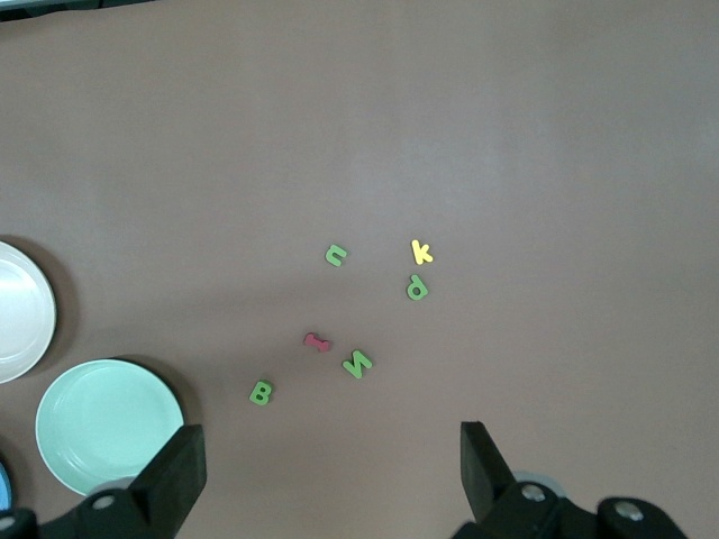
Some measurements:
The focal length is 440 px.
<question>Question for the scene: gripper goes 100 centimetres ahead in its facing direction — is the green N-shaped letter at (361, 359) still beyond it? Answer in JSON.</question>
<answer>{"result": false}</answer>
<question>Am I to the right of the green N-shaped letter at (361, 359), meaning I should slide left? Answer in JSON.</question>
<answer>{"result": false}</answer>
